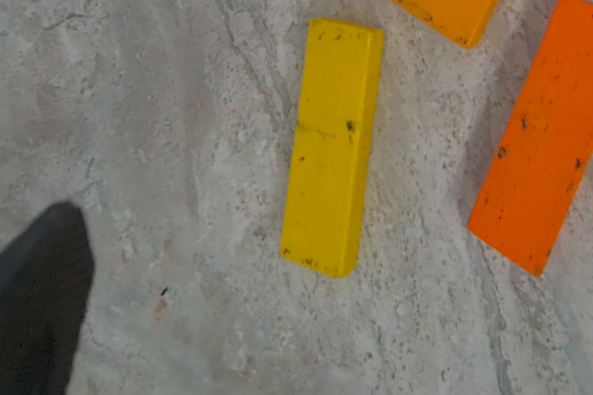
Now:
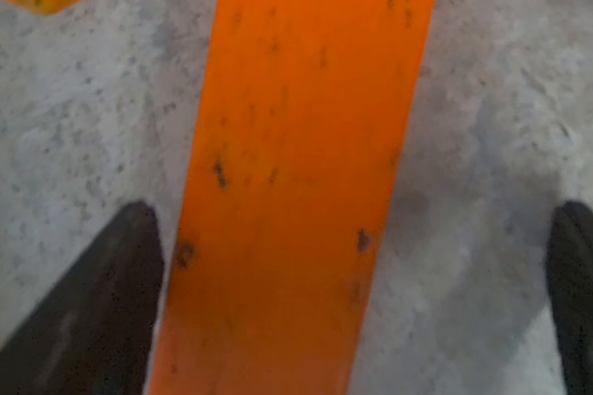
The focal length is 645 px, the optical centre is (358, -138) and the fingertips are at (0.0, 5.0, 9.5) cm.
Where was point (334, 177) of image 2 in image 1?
[570, 134]
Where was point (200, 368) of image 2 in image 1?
[497, 203]
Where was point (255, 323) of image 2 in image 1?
[525, 188]
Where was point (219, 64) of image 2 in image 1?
[531, 79]
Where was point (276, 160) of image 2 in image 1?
[548, 122]
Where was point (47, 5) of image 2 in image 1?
[467, 45]
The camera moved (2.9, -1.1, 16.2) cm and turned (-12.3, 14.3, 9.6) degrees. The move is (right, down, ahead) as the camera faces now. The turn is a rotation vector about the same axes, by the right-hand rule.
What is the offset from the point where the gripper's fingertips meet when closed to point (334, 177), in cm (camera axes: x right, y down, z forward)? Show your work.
Same point in image 1: (570, 134)
Lens distortion: small, but non-square pixels can throw off triangulation
Estimated depth ≈ 8.7 cm
Right of the camera ≈ -0.3 cm
Down from the camera ≈ 4.0 cm
Offset = (right, down, depth) - fingertips = (-0.3, 4.0, 8.7) - (0.0, 5.0, 9.5) = (-0.3, -1.0, -0.8) cm
Would closing now pinch that exact spot? maybe
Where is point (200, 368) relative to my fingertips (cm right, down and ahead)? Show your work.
Same point in image 1: (497, 203)
Lens distortion: small
With the camera's turn undone = (497, 203) rotated by (12.3, -14.3, -9.6) degrees = (368, 23)
Parallax in y = 23 - 368 = -345 px
Pixels from centre = 23 - (-138) = 161 px
Depth = (focal length * move down - pixels from centre * move ahead) / parallax = (645 * (-1.1) - 161 * 16.2) / (-345) = (-709.5 - 2608.2) / (-345) = -3317.7 / (-345) = 9.6 cm
Right of the camera ≈ -2.4 cm
Down from the camera ≈ 7.1 cm
Offset = (right, down, depth) - fingertips = (-2.4, 7.1, 9.6) - (0.0, 5.0, 9.5) = (-2.4, 2.1, 0.1) cm
Would closing now pinch that exact spot? no
